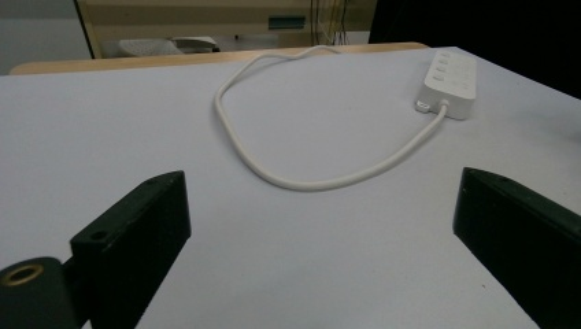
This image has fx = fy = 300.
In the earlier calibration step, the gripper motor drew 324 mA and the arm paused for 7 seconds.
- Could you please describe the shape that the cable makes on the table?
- The cable makes a wide, open curve, like a loose U on its side.
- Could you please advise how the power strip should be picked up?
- Grip its body, not the cord.
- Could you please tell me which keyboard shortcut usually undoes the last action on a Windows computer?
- Ctrl + Z
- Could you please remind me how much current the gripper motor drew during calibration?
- The gripper motor drew 324 mA during calibration.
- Find which of the surface at <229, 198> and the surface at <288, 108> lies farther from the camera. Reply in plain English.
- Of the surface at <229, 198> and the surface at <288, 108>, the one with the larger depth is the surface at <288, 108>.
- How far does the camera sit from the white power strip at <450, 82>? Reply in plain English.
- The z-distance from the camera to the white power strip at <450, 82> is 406 mm.
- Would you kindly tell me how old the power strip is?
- Sorry, the photo can't show its age.
